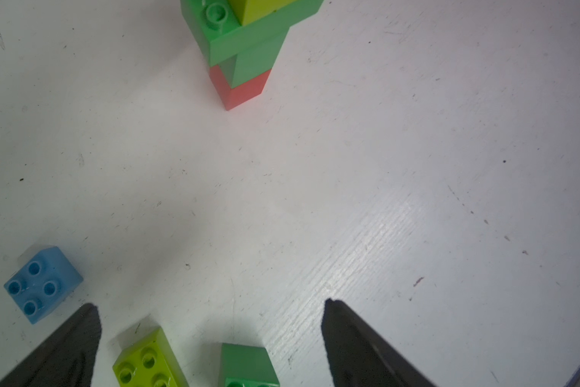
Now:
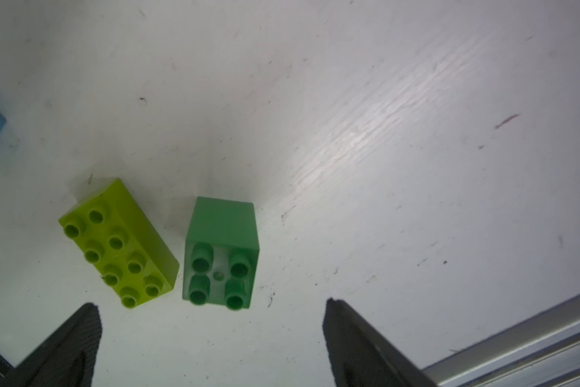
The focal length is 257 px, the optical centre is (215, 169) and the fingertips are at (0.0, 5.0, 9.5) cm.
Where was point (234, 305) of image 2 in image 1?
out of view
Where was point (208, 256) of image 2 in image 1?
out of view
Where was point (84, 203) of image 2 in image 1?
[139, 349]
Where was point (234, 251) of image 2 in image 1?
out of view
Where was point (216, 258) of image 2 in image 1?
out of view
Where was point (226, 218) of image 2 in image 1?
[248, 360]
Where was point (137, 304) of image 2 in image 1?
out of view
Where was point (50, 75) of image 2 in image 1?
[126, 248]
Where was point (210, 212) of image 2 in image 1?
[234, 355]
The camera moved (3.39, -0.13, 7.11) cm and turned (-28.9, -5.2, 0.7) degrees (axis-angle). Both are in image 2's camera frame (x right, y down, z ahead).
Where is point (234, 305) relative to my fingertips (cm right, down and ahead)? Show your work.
Same point in image 1: out of view, so can't triangulate
Depth ≈ 11.4 cm
Right of the camera ≈ 0.8 cm
Down from the camera ≈ 5.6 cm
Offset = (right, down, depth) − fingertips = (0.8, 5.6, 11.4) − (0.0, 5.0, 9.5) = (0.8, 0.6, 1.9) cm
Between the fingers? maybe
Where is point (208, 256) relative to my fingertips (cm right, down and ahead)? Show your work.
Same point in image 1: out of view, so can't triangulate
Depth ≈ 10.5 cm
Right of the camera ≈ -0.3 cm
Down from the camera ≈ 3.3 cm
Offset = (right, down, depth) − fingertips = (-0.3, 3.3, 10.5) − (0.0, 5.0, 9.5) = (-0.3, -1.7, 1.0) cm
Between the fingers? no
